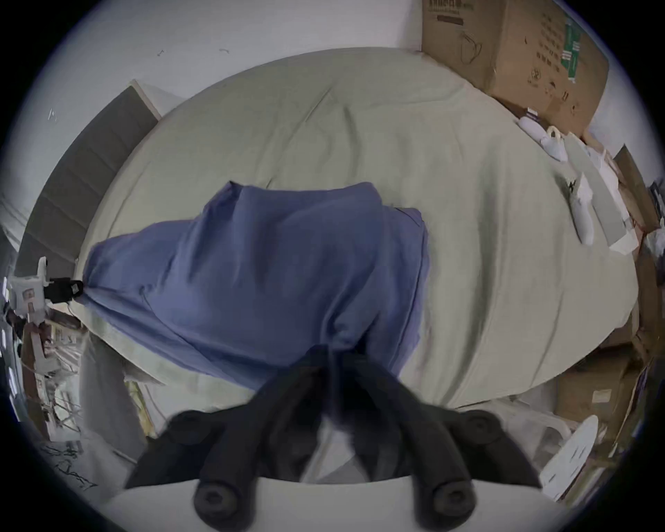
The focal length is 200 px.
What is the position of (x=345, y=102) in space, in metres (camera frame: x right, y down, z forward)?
(0.021, -0.263, 0.245)

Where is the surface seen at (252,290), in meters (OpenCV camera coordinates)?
(-0.060, 0.018, 0.139)

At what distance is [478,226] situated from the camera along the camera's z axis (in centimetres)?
14.7

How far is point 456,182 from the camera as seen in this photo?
0.546 ft

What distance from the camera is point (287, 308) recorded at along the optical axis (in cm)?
13.6

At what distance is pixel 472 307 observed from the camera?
125 mm

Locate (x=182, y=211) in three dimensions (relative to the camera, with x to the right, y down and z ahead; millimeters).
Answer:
(-202, -74, 208)

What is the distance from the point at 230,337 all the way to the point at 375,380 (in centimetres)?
11.6

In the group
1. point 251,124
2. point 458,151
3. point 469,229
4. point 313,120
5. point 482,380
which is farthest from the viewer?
point 251,124

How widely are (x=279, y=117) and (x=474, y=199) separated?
0.301 m

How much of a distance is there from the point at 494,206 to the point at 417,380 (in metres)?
0.181

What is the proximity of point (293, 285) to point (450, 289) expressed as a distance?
0.389 feet

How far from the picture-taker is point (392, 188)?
0.171 m

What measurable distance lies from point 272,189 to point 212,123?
1.088ft

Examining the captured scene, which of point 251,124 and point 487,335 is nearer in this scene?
point 487,335

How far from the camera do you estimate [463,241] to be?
0.472 feet

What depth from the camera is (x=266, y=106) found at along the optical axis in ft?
0.930

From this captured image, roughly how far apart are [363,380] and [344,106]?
0.337 meters

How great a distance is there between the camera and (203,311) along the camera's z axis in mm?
135

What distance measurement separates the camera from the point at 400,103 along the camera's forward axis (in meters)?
0.231

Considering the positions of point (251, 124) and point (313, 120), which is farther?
point (251, 124)

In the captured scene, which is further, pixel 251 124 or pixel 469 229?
pixel 251 124

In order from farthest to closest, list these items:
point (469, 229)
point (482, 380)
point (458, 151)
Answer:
point (458, 151) → point (469, 229) → point (482, 380)
